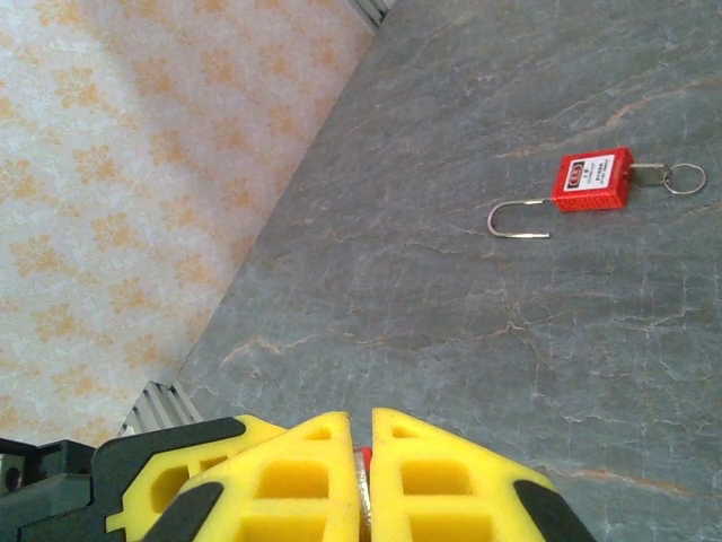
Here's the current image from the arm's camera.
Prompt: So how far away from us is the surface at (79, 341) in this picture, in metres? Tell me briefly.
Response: Along the camera's viewing axis, the surface at (79, 341) is 0.615 m out.

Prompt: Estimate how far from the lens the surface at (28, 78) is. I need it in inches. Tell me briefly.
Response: The distance between the lens and the surface at (28, 78) is 20.6 in.

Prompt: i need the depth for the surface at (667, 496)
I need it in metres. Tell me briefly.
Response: From where the picture was taken, the surface at (667, 496) is about 0.219 m away.

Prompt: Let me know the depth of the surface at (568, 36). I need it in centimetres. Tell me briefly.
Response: The surface at (568, 36) appears at a camera distance of 41.1 cm.

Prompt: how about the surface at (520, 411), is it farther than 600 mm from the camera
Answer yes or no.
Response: no

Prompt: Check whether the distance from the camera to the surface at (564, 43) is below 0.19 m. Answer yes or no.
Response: no

